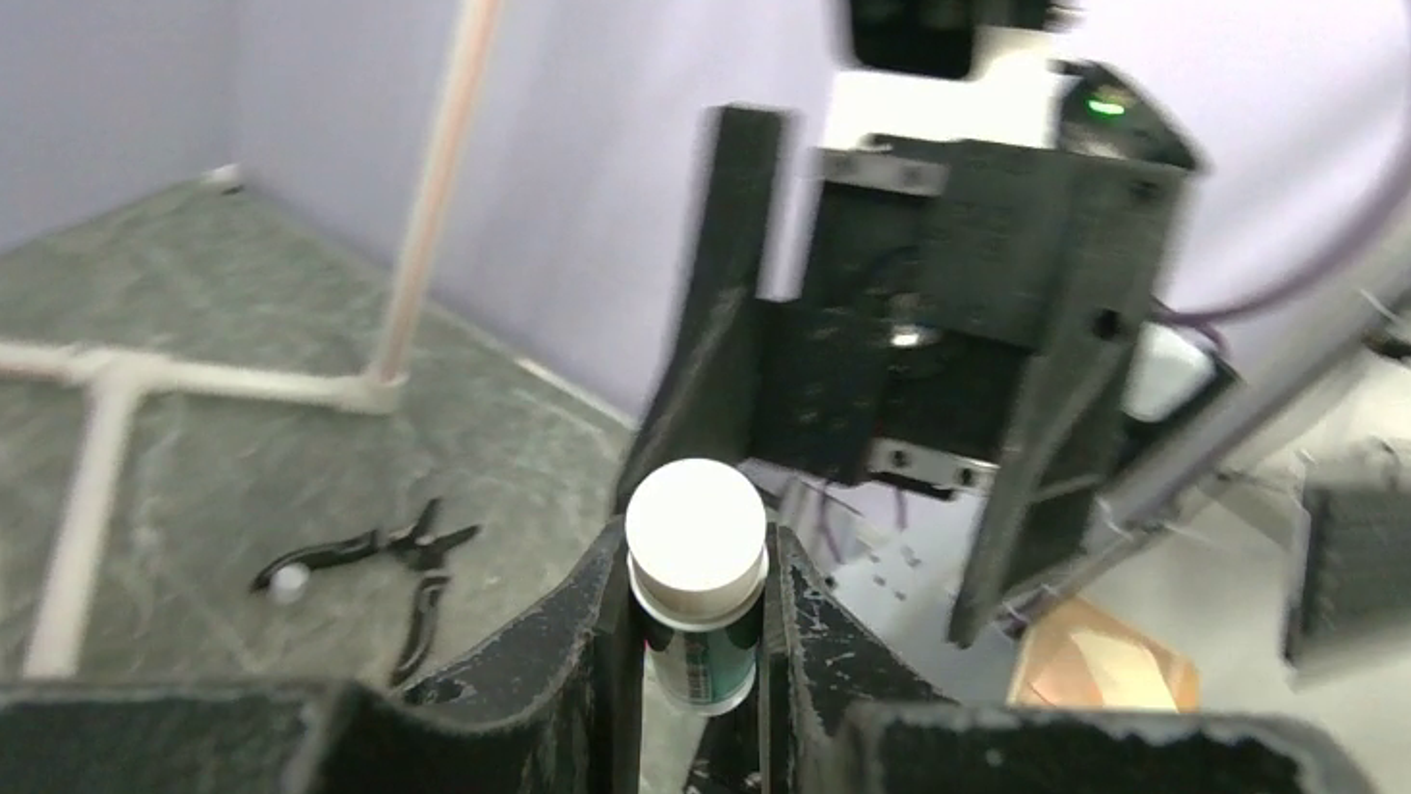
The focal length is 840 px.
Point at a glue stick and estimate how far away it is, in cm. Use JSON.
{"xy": [694, 521], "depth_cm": 10.5}
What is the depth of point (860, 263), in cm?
23.9
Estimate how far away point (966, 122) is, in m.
0.232
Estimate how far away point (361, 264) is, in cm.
88.3
